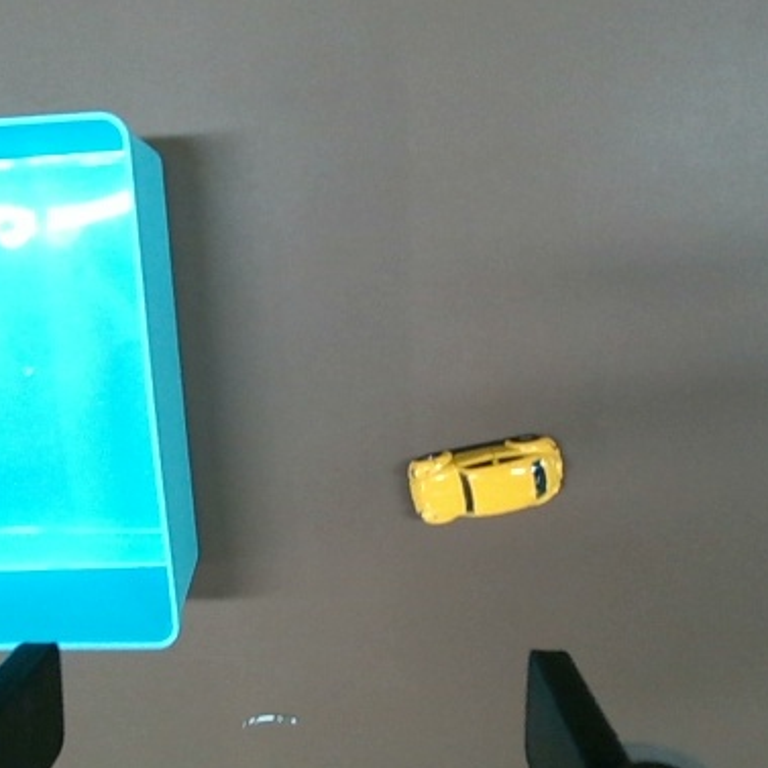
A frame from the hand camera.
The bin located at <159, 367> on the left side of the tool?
yes
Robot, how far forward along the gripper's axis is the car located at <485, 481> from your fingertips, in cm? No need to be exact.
about 37 cm
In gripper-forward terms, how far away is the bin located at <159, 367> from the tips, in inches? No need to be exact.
about 13 in
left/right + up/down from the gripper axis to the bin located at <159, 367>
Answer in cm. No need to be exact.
left 10 cm, then up 5 cm
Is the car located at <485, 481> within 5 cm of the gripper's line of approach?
no
